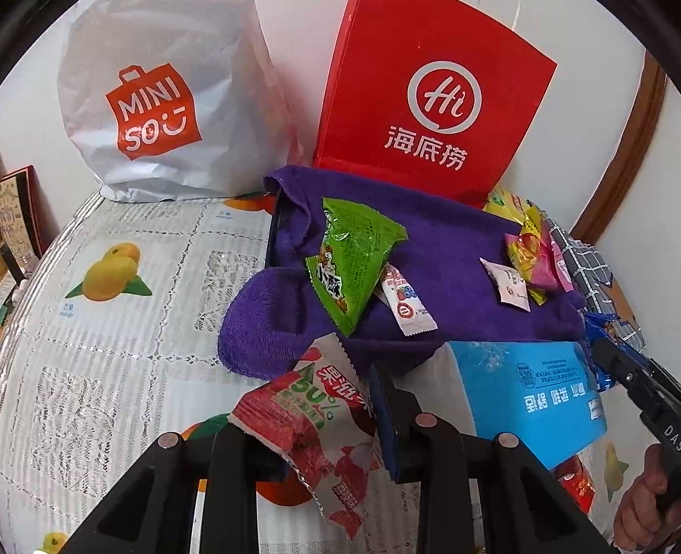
- Is it the blue tissue pack at 530,390 or the white bag at 161,96 that's closer to the camera?
- The blue tissue pack.
- Is it the surface at 203,282 or the desk cover at 116,345 that's closer to the camera?
- The desk cover at 116,345.
- Is it the green snack packet at 354,259 or the surface at 208,225 that's closer to the camera?
- The green snack packet at 354,259.
- Is it the surface at 286,138 or the surface at 220,161 that's closer to the camera?
- The surface at 220,161.
- Is it the surface at 260,159 or the surface at 346,223 that's closer to the camera?
- The surface at 346,223.
- What depth would a depth sensor at the camera report for the surface at 559,313?
- Approx. 243 millimetres.
